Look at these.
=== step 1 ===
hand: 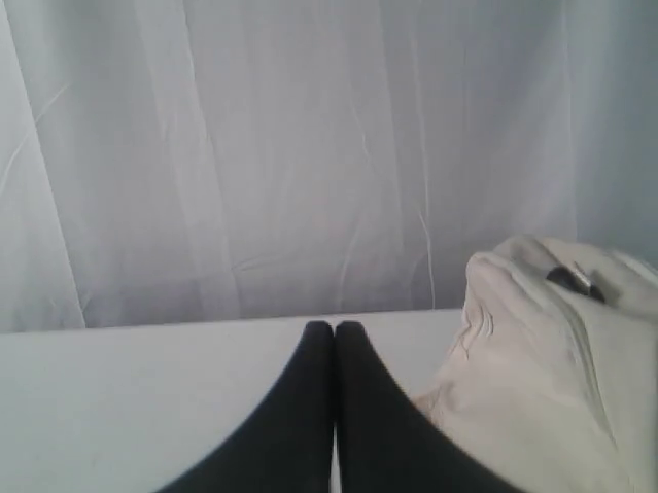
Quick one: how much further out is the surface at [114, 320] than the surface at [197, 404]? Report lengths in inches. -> About 12.1 in further away.
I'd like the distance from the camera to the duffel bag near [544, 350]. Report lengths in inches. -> That's 11.7 in.
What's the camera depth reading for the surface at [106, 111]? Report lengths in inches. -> The camera is 29.1 in from the surface at [106, 111].
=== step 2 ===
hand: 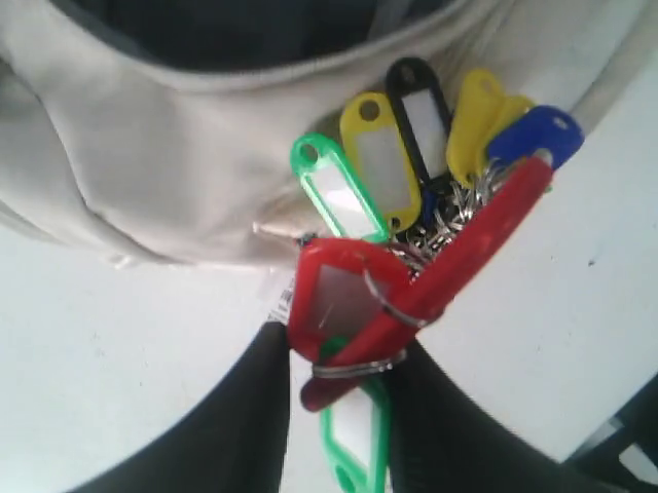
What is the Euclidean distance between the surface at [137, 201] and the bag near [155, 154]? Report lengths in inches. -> Around 0.7 in.
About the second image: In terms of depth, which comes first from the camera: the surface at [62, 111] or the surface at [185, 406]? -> That's the surface at [62, 111].
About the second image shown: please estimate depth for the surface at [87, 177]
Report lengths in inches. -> The camera is 6.4 in from the surface at [87, 177].
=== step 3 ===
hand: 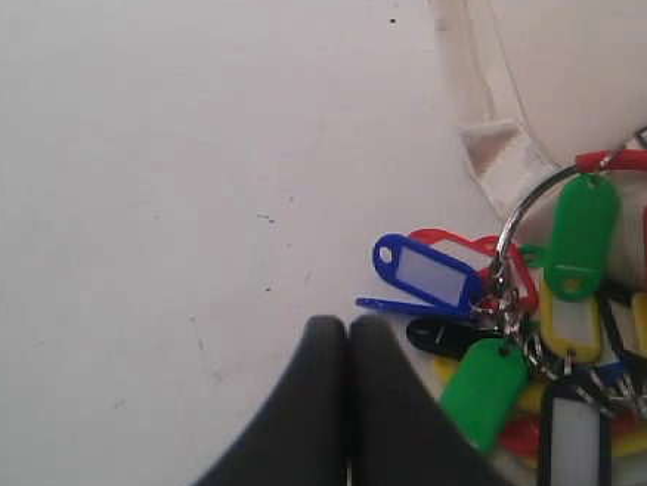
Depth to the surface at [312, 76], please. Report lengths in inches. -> The depth is 15.9 in.
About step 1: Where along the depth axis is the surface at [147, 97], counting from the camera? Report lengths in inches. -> Depth: 28.6 in.
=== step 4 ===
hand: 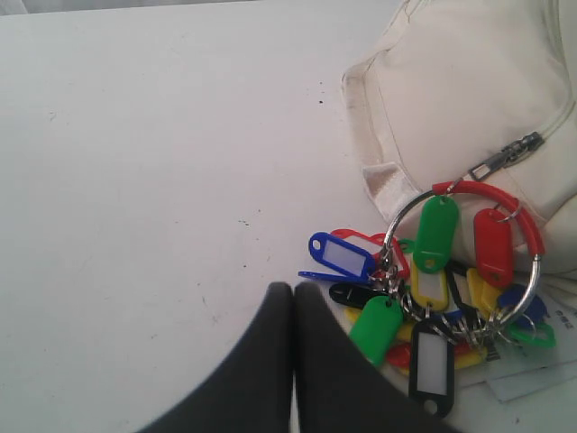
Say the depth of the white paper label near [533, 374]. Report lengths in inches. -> 9.3 in from the camera.
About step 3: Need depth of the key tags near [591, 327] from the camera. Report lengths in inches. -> Looks like 10.4 in.
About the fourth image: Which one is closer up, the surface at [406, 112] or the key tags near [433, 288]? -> The key tags near [433, 288] is nearer the lens.
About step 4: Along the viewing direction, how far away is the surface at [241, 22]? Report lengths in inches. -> Depth: 24.0 in.
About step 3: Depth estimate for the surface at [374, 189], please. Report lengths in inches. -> Approximately 13.3 in.
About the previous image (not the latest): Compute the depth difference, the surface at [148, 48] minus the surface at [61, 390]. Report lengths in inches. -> 6.2 in, approximately.
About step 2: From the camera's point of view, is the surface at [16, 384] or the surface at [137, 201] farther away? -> The surface at [16, 384] is more distant.
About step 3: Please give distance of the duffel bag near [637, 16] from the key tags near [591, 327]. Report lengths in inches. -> Looks like 4.8 in.
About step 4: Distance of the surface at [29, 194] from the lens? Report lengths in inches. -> It's 14.4 in away.
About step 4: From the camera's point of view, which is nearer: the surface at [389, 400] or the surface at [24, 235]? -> The surface at [389, 400] is closest.
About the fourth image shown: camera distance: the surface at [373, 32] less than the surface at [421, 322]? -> No
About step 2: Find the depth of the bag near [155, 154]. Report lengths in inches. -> About 6.4 in from the camera.
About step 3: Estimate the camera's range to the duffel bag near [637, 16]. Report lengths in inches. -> I'd estimate 10.9 in.
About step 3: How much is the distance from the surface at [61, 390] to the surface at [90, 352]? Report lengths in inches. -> roughly 0.7 in
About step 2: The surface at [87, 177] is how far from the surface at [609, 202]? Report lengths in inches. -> I get 11.9 in.
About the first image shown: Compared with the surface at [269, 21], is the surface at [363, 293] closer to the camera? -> No
